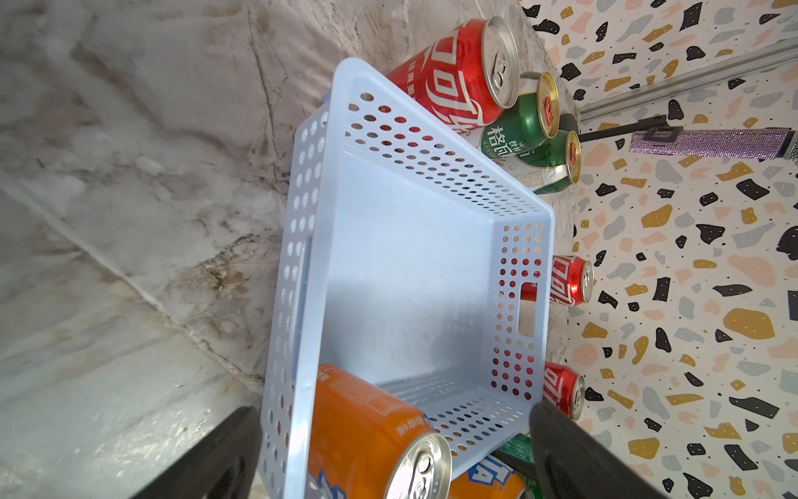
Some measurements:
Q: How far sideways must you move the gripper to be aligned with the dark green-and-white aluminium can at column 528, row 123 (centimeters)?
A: right 11.7 cm
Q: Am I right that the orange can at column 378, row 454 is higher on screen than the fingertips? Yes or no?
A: no
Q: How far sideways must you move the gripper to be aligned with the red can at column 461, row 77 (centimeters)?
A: right 4.4 cm
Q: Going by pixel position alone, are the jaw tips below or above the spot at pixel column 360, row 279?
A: below
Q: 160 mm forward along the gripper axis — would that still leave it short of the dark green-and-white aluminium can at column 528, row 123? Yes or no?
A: yes
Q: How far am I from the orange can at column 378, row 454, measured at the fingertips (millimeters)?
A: 59 mm
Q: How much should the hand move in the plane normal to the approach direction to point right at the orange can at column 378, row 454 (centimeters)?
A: left 0.8 cm; down 5.5 cm
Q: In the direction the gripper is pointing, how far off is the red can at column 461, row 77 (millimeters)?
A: 153 mm
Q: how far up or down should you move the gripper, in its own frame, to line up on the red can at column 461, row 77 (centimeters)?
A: up 10.6 cm
